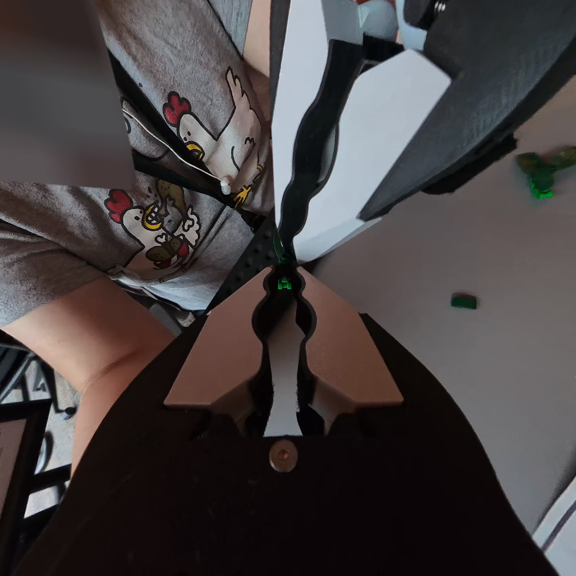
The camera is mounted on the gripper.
The z-distance from the camera to the point at (229, 342) is 8.2 cm.
The scene depth at the small dark green tile near (463, 301) is 20.3 cm.
From the camera's viewpoint, the farther of the point at (384, 3) and the point at (519, 314) is the point at (519, 314).
The actual distance between the small dark green tile near (463, 301) and the point at (229, 342) is close to 20.7 cm.
The camera is separated from the point at (98, 247) by 25.9 cm.
Of the point at (96, 415) and the point at (405, 375), the more remote from the camera is the point at (96, 415).
The point at (234, 127) lies at roughly 29.9 cm from the camera.
